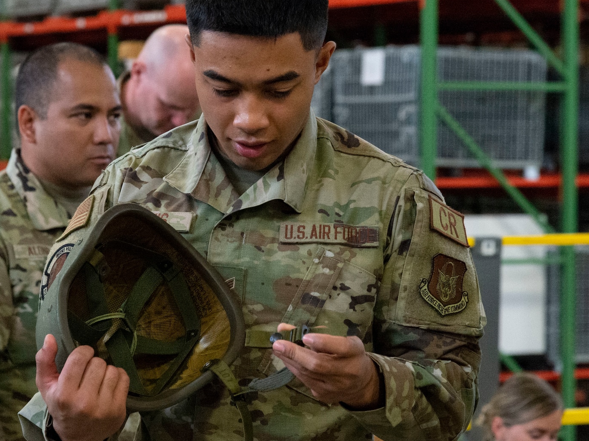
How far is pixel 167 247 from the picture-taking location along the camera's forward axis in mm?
1419

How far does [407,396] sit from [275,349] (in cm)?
20

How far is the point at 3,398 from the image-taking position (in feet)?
6.92

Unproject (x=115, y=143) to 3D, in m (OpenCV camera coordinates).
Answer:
(-0.45, -0.20, 2.38)

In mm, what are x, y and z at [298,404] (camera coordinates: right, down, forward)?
(5, 270, 1399)

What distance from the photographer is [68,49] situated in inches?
94.9

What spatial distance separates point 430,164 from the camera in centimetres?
529

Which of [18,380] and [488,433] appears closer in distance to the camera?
[18,380]

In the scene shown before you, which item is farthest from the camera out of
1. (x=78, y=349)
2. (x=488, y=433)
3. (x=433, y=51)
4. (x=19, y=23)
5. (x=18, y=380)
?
(x=19, y=23)

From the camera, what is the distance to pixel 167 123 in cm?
298

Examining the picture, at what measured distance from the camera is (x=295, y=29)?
1.34 meters

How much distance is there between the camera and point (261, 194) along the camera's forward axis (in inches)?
55.9

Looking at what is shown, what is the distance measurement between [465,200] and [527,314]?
3.51 feet

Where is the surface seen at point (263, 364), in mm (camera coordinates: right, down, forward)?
(-45, 211, 1396)

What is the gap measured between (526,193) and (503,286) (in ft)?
3.56

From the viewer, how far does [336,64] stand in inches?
214

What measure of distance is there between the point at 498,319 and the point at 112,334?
1.93 metres

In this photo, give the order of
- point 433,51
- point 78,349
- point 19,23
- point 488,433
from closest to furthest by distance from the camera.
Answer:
point 78,349 < point 488,433 < point 433,51 < point 19,23

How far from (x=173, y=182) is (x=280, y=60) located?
27cm

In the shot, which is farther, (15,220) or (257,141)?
(15,220)

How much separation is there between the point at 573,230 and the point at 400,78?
1433mm

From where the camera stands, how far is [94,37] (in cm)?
754

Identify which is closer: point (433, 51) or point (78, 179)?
point (78, 179)
